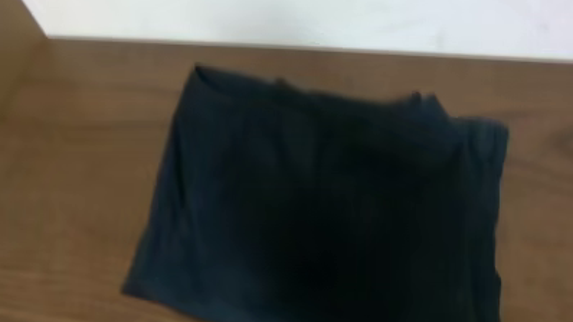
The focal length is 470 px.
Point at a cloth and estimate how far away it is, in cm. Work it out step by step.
Pixel: (316, 246)
Edge pixels: (162, 166), (492, 263)
Size in pixels = √((492 - 162)² + (263 - 166)²) = 344 px
Actual size ≈ 27.9 cm
Distance = focal length · actual size / size in pixels = 470 · 27.9 / 344 = 38.1 cm
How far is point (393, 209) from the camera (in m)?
0.388
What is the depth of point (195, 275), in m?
0.373
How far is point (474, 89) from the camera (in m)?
0.475
